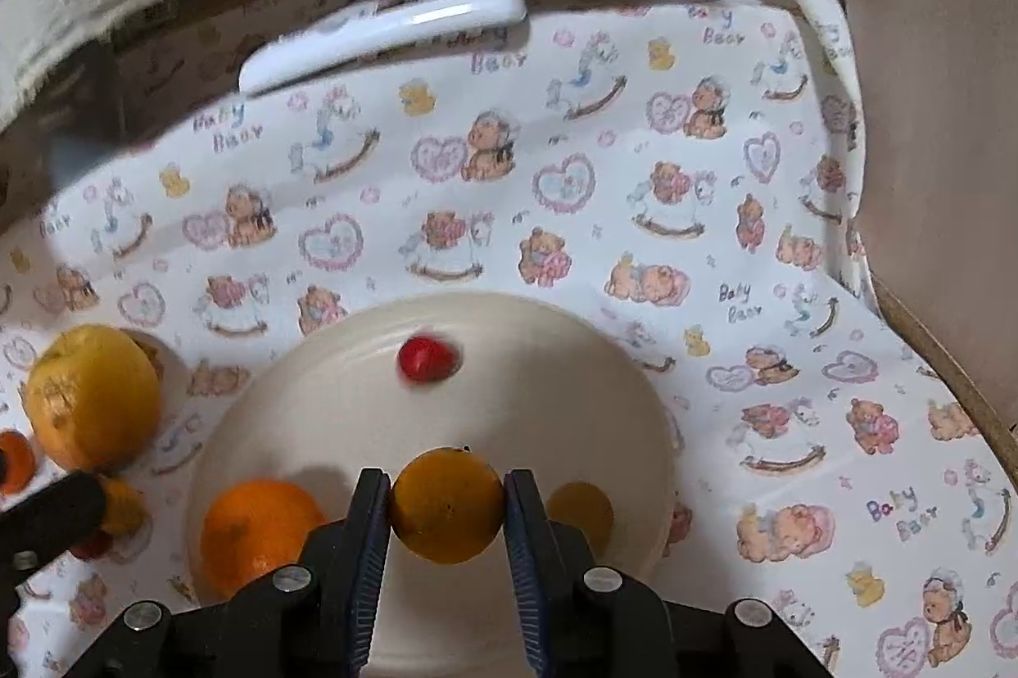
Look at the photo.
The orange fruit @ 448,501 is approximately 3 cm in width.
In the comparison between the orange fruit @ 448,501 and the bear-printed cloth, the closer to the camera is the orange fruit.
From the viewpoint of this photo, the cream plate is 21 cm away.
